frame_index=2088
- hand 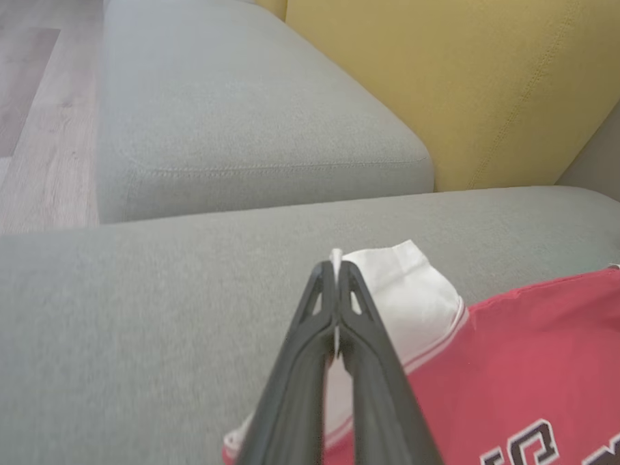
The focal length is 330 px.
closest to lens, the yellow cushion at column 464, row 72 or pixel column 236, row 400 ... pixel column 236, row 400
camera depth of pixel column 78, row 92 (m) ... 1.260
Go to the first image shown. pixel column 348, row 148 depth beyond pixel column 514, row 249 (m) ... 0.191
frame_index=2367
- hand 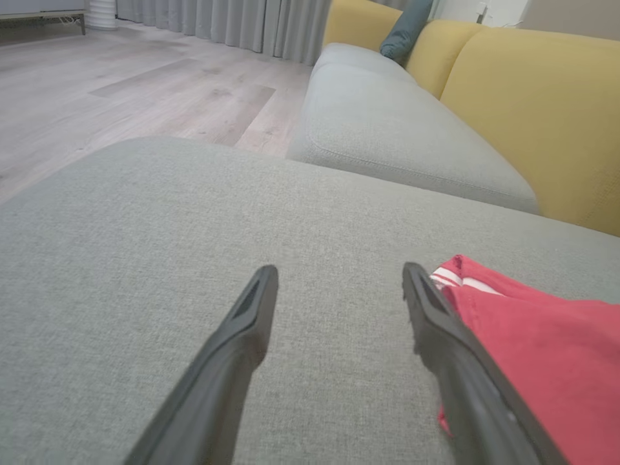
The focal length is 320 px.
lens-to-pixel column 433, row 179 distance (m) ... 0.617
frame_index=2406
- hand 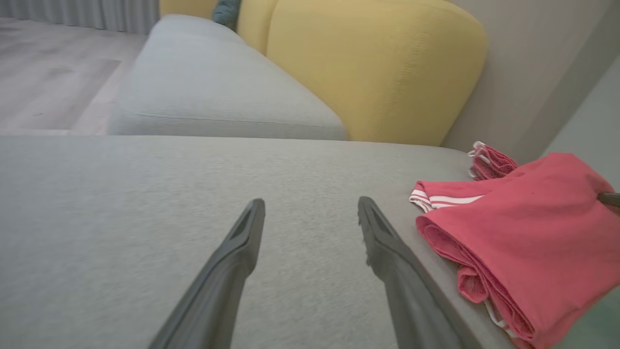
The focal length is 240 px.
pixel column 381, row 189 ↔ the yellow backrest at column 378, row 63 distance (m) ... 0.454
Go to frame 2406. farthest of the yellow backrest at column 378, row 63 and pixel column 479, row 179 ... yellow backrest at column 378, row 63
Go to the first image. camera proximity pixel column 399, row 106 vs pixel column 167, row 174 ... pixel column 167, row 174
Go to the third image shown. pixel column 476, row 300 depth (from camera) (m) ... 0.193
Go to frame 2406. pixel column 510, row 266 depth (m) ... 0.204
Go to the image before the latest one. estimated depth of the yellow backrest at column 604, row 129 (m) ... 0.576
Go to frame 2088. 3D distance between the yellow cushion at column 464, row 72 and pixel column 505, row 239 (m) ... 0.390
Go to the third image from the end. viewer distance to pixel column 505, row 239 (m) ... 0.372
